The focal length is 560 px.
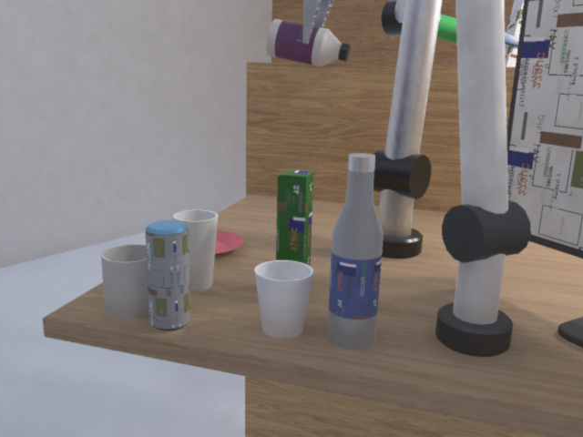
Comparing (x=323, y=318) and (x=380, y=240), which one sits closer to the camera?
(x=380, y=240)

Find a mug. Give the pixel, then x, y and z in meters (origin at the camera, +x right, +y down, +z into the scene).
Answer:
(125, 281), at (-0.216, 0.082, 0.720)

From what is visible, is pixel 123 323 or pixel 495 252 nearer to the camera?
pixel 495 252

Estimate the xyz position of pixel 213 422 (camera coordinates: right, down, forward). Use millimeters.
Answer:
(-272, 713, 1941)

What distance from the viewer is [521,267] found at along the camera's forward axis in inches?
38.40

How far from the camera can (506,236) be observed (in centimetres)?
64.0

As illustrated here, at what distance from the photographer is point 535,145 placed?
815 millimetres

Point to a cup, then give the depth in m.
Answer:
(283, 296), 0.673 m

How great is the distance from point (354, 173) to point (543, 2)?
1.295 feet

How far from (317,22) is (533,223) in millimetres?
509

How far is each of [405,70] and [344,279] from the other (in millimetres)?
457

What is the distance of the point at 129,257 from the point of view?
787mm

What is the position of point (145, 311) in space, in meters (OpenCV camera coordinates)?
(-0.195, 0.125, 0.741)

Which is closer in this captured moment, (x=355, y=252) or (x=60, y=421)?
(x=355, y=252)

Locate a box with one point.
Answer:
(294,216)

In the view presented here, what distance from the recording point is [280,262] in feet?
2.405

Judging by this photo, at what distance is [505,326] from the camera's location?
671 mm

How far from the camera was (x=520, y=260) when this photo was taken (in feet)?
3.305

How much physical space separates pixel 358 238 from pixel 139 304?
0.307 metres

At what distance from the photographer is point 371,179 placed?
64.0 centimetres
